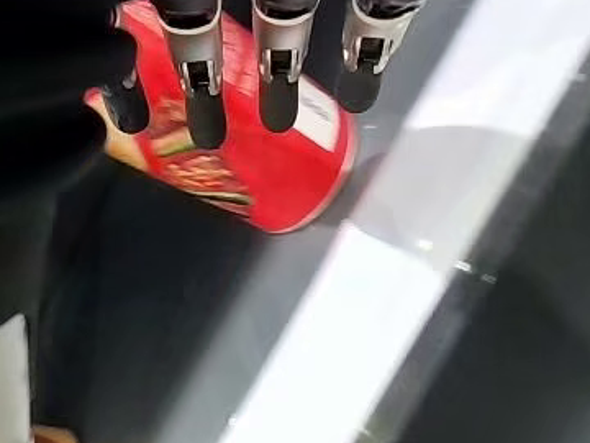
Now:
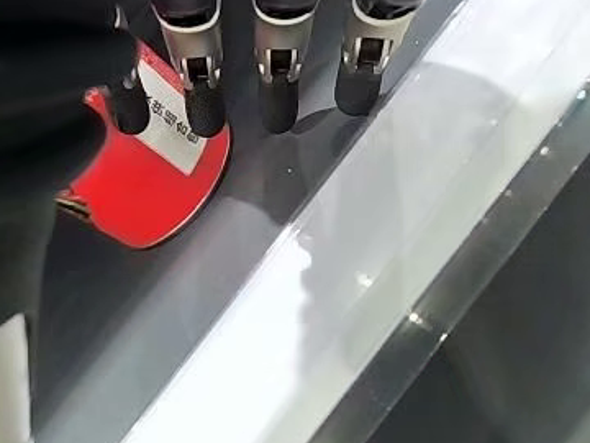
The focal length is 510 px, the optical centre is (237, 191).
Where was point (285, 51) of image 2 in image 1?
on the gripper
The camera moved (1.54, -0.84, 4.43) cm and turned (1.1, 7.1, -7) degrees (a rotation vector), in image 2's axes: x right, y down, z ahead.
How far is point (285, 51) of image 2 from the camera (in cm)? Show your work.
Match in image 1: it moves with the camera, so can't triangulate
Depth by eye ≈ 13.5 cm
